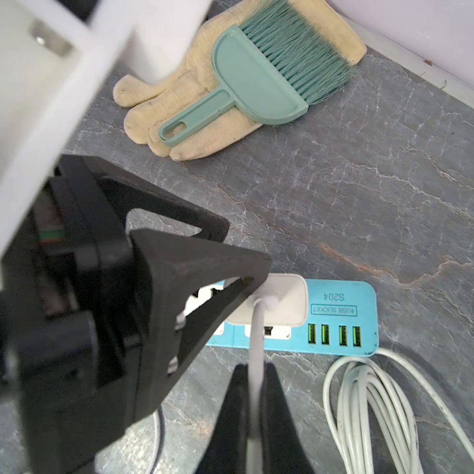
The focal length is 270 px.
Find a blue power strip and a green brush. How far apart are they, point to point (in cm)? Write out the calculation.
Blue power strip: at (341, 330), depth ≈ 18.1 cm
Green brush: at (280, 68), depth ≈ 25.8 cm
Difference across the image ≈ 21.4 cm
Depth difference = 25.8 − 18.1 = 7.7 cm
Straight-line distance = √(difference across the image² + depth difference²) = √(21.4² + 7.7²) = 22.7 cm
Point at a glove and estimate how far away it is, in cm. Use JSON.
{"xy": [159, 101], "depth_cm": 26.8}
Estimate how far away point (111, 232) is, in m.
0.076
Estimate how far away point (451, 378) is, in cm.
19.7
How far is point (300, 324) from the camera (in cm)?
15.1
